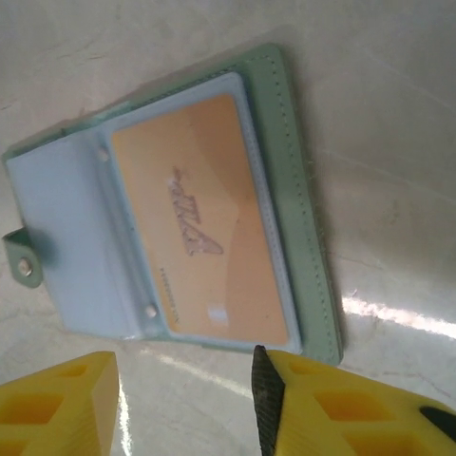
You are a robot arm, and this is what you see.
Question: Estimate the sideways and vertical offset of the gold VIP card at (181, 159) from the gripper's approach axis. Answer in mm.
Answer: left by 1 and up by 37

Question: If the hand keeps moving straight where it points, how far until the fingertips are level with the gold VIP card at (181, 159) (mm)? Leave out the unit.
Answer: 58

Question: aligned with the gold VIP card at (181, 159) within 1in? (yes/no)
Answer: No.

